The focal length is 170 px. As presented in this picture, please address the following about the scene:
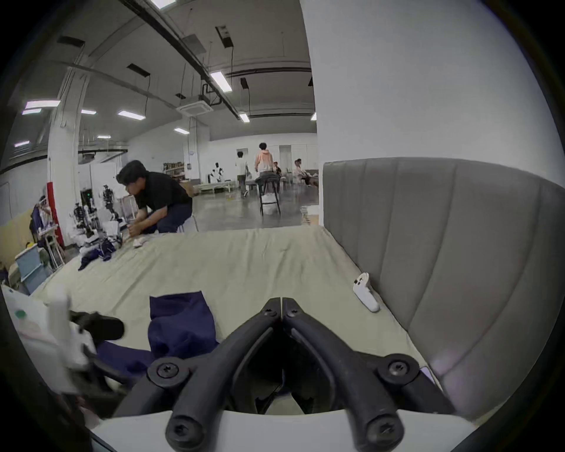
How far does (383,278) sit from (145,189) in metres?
1.587

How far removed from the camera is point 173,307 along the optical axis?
0.367 meters

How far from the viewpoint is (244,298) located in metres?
0.458

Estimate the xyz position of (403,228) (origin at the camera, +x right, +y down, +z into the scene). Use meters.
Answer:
(0.273, 0.005, 0.314)

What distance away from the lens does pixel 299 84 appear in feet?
20.804

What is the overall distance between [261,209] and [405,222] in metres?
2.983

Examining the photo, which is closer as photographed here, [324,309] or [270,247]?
[324,309]

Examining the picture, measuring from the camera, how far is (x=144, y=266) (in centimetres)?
59.7

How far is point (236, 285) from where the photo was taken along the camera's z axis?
1.684ft

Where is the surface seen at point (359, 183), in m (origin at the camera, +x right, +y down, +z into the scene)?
(0.257, -0.144, 0.510)

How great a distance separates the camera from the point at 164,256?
69.5cm

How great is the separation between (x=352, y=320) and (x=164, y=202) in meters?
1.465

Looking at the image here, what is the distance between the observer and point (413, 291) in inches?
10.73

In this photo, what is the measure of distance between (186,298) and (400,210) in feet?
1.995

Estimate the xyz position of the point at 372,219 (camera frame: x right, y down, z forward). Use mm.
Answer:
(265, -19, 448)

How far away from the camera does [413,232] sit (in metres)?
0.283

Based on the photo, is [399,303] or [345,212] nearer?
[399,303]

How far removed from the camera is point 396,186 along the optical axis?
327 mm

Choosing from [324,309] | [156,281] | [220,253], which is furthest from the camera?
[220,253]

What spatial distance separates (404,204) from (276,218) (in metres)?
2.740

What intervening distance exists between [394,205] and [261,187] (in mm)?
2970

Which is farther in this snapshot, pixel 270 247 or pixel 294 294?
pixel 270 247

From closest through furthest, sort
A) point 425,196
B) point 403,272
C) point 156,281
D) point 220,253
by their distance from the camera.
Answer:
point 425,196, point 403,272, point 156,281, point 220,253
